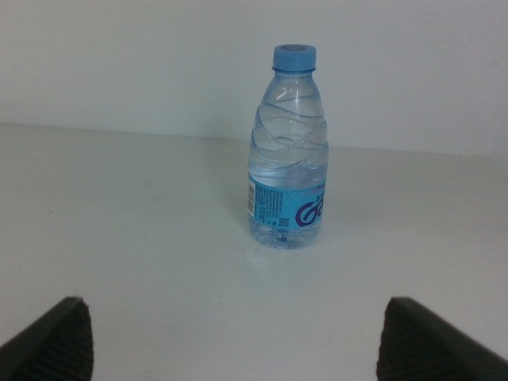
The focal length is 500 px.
How much lateral travel brings the tool tip in line with the bottle @ x=289, y=147? Reply in plain English.
About 52 mm to the right, I think.
Along the viewing direction, how far away is the bottle @ x=289, y=147? Reply in plain English.
It's 382 mm away.
